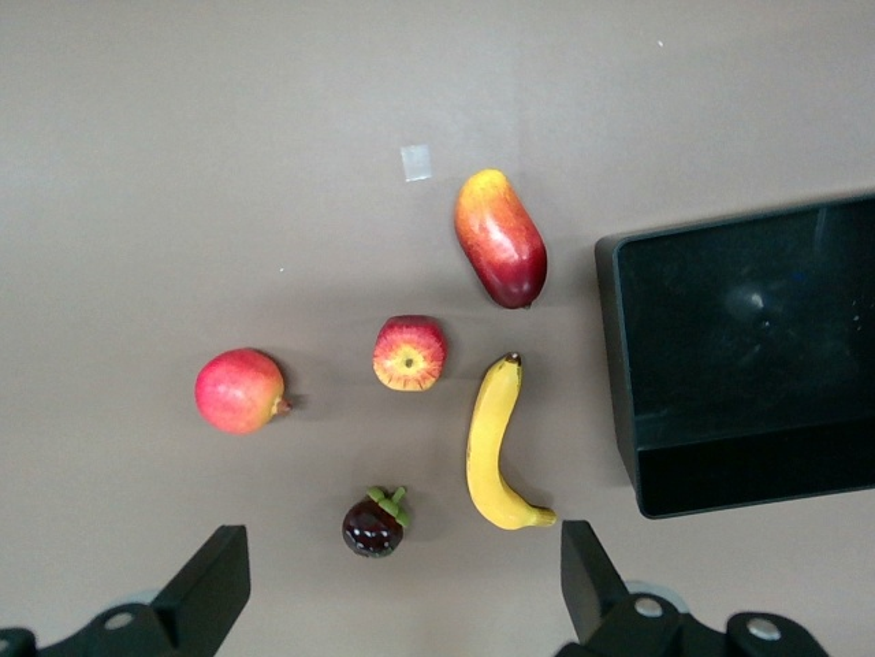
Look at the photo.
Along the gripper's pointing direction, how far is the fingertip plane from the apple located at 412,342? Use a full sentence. The approach-axis offset between the TCP and the apple located at 412,342 is 29.7 cm.
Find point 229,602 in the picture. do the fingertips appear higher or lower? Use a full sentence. In the picture, the fingertips appear higher than point 229,602.
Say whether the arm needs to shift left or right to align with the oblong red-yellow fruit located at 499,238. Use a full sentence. Relative to the end effector, the oblong red-yellow fruit located at 499,238 falls on the right.
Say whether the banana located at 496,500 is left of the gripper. no
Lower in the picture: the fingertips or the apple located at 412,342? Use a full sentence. In the picture, the fingertips appear lower than the apple located at 412,342.
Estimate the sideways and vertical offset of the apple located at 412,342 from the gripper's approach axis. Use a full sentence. The sideways and vertical offset from the gripper's axis to the apple located at 412,342 is 1.6 cm to the left and 2.9 cm up.
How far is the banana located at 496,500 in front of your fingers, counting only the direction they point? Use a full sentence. To be level with the banana located at 496,500, the gripper must still advance 34.9 cm.
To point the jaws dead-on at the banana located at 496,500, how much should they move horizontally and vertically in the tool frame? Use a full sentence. Aligning the claw with the banana located at 496,500 in the gripper's own frame takes 6.4 cm to the right and 13.3 cm down.
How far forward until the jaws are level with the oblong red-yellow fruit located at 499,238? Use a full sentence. The axial distance from the jaws to the oblong red-yellow fruit located at 499,238 is 28.6 cm.
